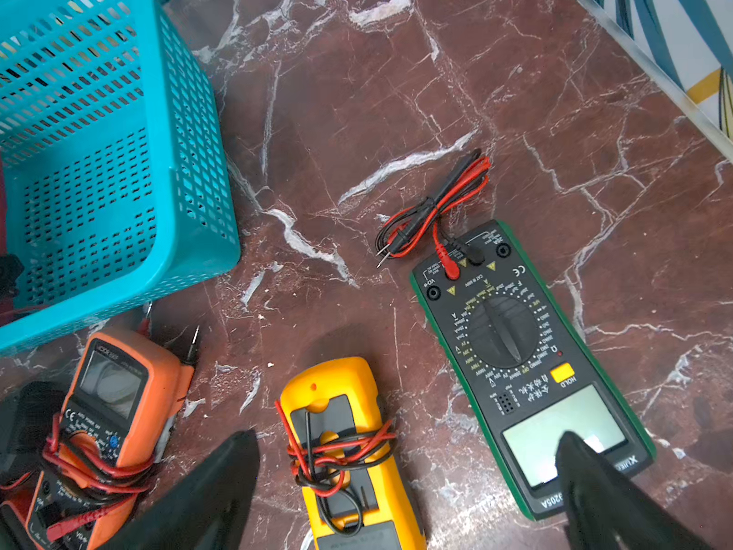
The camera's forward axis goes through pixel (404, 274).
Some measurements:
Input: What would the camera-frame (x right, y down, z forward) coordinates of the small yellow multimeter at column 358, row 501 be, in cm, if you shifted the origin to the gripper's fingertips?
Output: (-2.8, 8.9, 10.5)
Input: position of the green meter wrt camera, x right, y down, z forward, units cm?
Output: (8.8, 7.0, 19.7)
